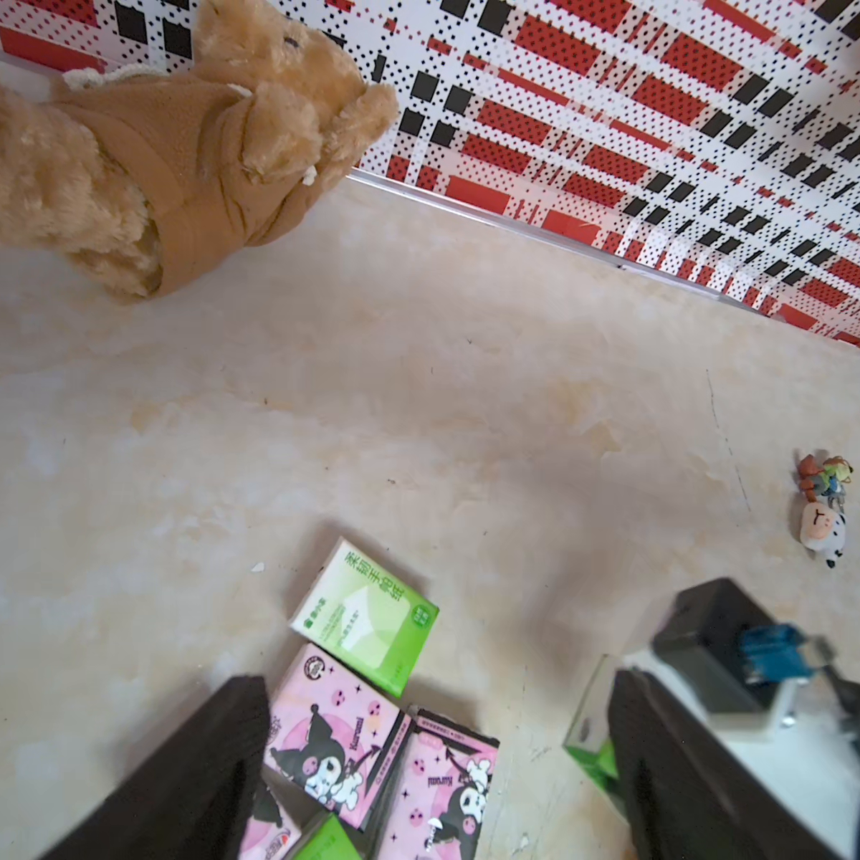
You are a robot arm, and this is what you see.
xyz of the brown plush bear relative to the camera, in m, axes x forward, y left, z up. (0.240, 0.145, 0.117)
